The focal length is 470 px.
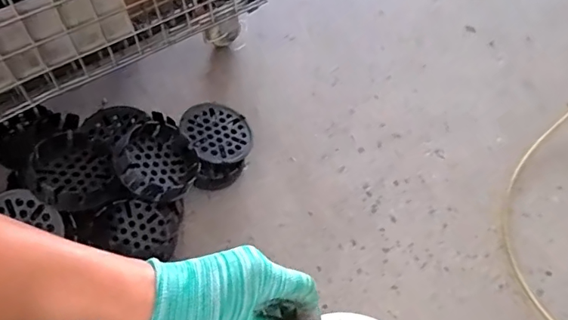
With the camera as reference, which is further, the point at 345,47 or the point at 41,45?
the point at 345,47

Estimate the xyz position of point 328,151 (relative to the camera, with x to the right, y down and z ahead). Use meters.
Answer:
(0.085, -0.016, 0.894)

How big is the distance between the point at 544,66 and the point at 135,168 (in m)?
0.86

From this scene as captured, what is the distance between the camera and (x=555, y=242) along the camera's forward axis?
31.36 inches

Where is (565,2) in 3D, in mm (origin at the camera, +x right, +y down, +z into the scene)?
(652, -365, 1092)

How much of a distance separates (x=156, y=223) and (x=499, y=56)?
2.637ft

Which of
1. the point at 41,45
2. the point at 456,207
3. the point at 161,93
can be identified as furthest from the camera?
the point at 161,93

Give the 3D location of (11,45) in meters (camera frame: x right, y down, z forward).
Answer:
(-0.390, -0.164, 0.674)

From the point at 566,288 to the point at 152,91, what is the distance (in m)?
0.85

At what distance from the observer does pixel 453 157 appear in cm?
89.8

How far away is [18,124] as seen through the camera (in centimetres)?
93.1

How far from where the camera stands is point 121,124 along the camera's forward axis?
832 millimetres

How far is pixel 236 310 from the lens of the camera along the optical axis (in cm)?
35.0

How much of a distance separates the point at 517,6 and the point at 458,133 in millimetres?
395

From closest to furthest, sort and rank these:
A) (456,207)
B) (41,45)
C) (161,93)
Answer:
(41,45), (456,207), (161,93)

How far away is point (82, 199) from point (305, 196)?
368 millimetres

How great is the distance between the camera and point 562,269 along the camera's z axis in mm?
772

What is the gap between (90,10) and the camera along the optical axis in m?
0.71

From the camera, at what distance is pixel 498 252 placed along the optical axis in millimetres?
791

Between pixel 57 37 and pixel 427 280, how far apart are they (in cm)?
69.1

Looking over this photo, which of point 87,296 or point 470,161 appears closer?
point 87,296

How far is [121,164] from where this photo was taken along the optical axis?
731 millimetres
